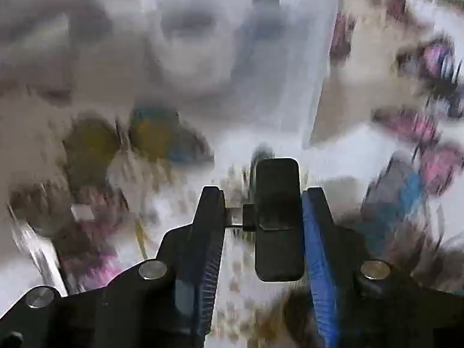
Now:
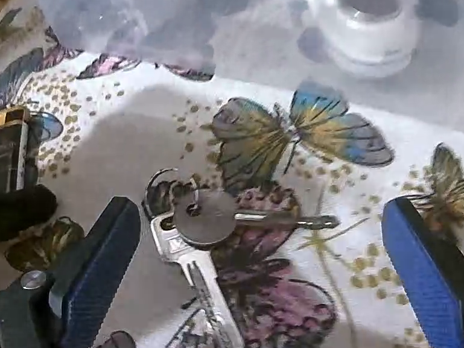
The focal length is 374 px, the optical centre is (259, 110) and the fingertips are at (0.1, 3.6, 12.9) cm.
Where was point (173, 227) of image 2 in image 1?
[26, 223]
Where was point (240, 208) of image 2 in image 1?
[77, 205]
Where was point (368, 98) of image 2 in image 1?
[196, 108]
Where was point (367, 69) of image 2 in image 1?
[188, 85]
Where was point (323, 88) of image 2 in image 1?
[159, 102]
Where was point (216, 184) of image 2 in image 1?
[63, 187]
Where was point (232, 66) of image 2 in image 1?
[89, 87]
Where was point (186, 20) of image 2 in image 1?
[55, 48]
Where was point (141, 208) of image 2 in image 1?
[6, 208]
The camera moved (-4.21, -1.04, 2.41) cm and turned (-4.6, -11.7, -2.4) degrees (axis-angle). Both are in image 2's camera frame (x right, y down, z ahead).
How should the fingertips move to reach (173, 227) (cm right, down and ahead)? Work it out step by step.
Same point in image 1: (26, 223)
Lens distortion: too large to triangulate
Depth by eye ≈ 13.6 cm
Right of the camera ≈ -3.3 cm
Down from the camera ≈ 4.5 cm
Offset = (right, down, depth) − fingertips = (-3.3, 4.5, 13.6) − (0.1, 3.6, 12.9) = (-3.4, 0.9, 0.7) cm
Between the fingers? maybe
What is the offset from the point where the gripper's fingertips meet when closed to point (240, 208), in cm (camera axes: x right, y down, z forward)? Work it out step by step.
Same point in image 1: (77, 205)
Lens distortion: too large to triangulate
Depth by eye ≈ 13.9 cm
Right of the camera = (x − centre x) × depth / focal length = (240 − 259) × 13.9 / 374 = -0.7 cm
Down from the camera = (y − centre y) × depth / focal length = (208 − 110) × 13.9 / 374 = 3.6 cm
Offset = (right, down, depth) − fingertips = (-0.7, 3.6, 13.9) − (0.1, 3.6, 12.9) = (-0.8, 0.0, 1.0) cm
Between the fingers? maybe
